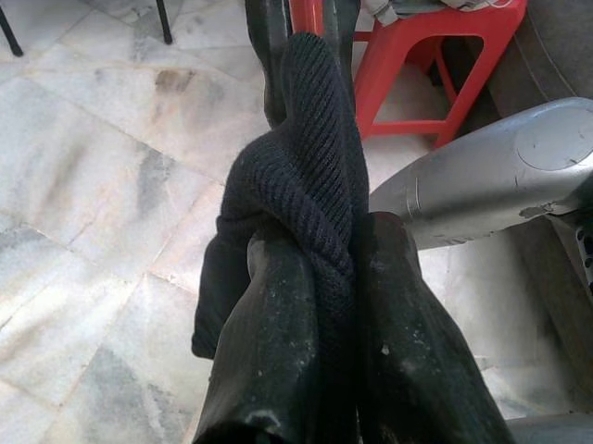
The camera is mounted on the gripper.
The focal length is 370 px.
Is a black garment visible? yep
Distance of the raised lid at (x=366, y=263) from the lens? no raised lid in view
